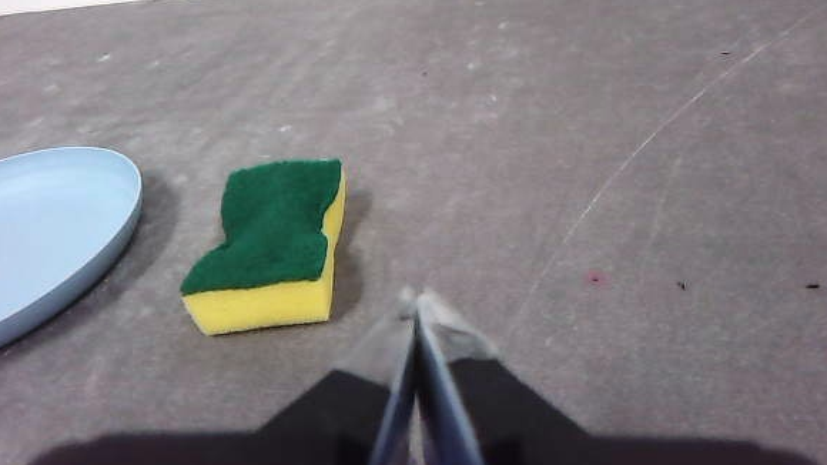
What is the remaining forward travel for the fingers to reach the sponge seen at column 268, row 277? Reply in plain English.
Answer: The gripper's remaining advance to be level with the sponge seen at column 268, row 277 is 5.6 in.
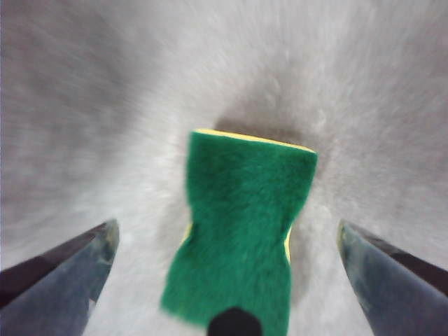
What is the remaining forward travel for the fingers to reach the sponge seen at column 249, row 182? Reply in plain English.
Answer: The gripper's remaining advance to be level with the sponge seen at column 249, row 182 is 1.2 in.
